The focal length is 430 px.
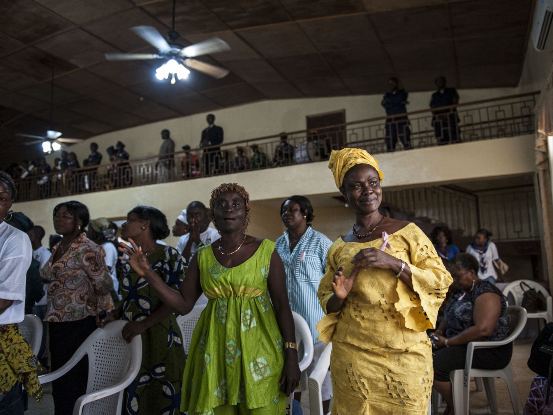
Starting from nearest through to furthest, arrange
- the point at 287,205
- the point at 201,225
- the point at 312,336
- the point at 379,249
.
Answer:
the point at 379,249, the point at 312,336, the point at 287,205, the point at 201,225

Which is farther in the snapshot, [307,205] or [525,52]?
[525,52]

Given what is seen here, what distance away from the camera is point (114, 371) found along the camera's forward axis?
232cm

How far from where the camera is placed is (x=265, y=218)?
10716mm

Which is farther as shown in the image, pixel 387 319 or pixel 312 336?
pixel 312 336

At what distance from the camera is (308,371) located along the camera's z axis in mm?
2708

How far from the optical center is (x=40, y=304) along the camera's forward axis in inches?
184

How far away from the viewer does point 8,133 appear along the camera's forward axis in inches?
456

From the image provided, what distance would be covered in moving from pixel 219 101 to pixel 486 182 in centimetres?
676

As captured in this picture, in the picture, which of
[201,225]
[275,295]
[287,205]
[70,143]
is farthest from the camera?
[70,143]

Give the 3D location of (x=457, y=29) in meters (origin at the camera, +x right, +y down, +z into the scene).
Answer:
(2.82, -2.78, 6.73)

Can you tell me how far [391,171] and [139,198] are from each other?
576cm

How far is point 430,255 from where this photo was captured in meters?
1.50

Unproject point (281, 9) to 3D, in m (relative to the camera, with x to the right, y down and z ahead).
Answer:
(0.07, -2.92, 6.42)

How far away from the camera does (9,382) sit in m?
1.73

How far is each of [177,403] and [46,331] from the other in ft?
8.48

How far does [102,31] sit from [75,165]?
235 inches

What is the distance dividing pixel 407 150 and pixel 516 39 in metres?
2.41

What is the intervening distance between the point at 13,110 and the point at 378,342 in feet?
36.8

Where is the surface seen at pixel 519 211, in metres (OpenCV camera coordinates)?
(5.50, 0.10, 9.74)

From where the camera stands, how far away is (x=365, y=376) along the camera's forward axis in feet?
4.93

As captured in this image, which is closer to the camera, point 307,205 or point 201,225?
point 307,205

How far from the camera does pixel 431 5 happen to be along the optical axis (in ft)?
19.9
